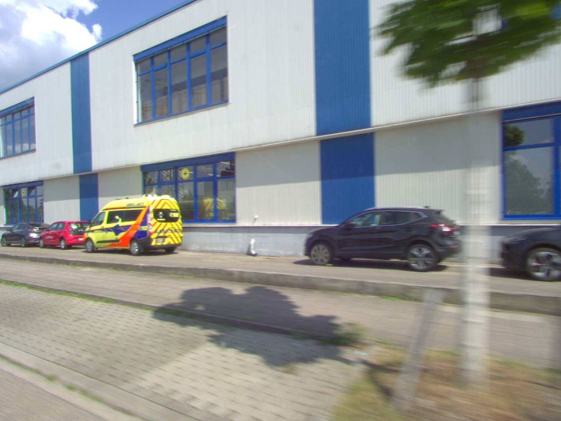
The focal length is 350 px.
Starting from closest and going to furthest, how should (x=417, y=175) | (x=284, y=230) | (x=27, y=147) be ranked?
(x=417, y=175) < (x=284, y=230) < (x=27, y=147)

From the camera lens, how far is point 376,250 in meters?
9.34

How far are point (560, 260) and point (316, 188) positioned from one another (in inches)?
287

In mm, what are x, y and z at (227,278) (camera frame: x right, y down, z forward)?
(-1124, 1383, 7416)

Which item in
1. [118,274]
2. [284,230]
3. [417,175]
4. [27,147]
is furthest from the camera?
[27,147]

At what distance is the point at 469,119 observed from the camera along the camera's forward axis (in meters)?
2.57

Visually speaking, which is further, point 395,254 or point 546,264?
point 395,254

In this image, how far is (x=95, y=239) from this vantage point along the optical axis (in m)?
15.9

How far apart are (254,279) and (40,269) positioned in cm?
661

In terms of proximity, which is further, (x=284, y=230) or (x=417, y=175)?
(x=284, y=230)

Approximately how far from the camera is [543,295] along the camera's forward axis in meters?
5.99

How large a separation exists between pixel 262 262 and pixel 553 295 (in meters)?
7.64

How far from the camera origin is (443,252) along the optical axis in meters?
8.53

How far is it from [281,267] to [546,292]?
243 inches

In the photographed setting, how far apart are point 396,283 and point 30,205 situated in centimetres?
2686

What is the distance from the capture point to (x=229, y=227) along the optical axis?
49.1ft

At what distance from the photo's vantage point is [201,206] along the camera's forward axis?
17.1 m

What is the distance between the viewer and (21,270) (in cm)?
952

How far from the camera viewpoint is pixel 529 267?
293 inches

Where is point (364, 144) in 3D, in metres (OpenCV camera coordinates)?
(2.80, -2.10, 11.90)

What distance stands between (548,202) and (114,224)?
1536cm

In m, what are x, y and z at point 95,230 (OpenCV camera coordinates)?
(-8.42, 0.90, 15.94)
